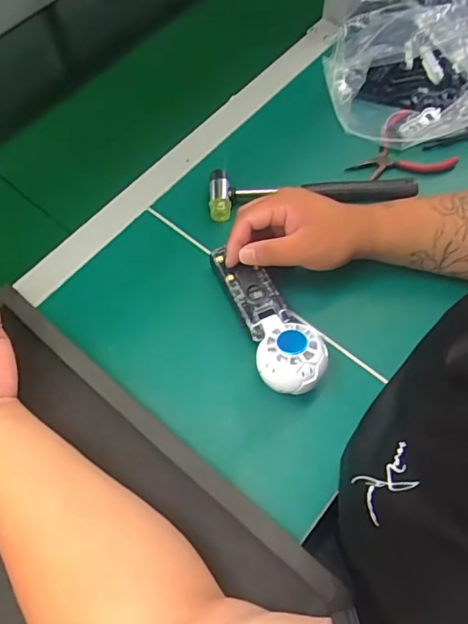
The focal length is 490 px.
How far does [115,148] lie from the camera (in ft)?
2.946

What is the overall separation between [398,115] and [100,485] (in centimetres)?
54.4

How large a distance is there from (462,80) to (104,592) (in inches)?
26.55

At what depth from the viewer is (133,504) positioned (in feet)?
1.268

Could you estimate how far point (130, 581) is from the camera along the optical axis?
33.3 cm

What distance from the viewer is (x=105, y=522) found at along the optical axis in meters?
0.363

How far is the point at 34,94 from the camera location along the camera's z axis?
1365 mm

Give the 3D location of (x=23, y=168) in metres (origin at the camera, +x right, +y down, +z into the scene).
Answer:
(-0.363, -0.247, 0.842)

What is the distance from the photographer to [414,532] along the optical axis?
9.75 inches

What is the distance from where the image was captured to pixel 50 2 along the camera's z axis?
0.807m

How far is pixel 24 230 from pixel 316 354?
0.434 meters

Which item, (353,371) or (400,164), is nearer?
(353,371)

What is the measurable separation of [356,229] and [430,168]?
0.617 feet

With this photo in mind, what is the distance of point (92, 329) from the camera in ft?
1.636

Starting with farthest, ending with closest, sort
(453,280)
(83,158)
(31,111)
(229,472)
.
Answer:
(31,111) → (83,158) → (453,280) → (229,472)

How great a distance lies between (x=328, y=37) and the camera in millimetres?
689

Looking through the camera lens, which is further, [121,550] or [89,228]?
[89,228]

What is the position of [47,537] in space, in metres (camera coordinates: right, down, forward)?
(-0.132, 0.159, 0.345)

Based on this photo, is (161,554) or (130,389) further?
(130,389)

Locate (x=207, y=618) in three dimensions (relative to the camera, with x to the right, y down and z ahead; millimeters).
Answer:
(-17, 195, 311)

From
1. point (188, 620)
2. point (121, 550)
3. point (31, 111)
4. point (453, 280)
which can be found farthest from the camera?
point (31, 111)

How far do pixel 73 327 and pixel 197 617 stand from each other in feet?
0.958

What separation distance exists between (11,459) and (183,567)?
0.153 meters
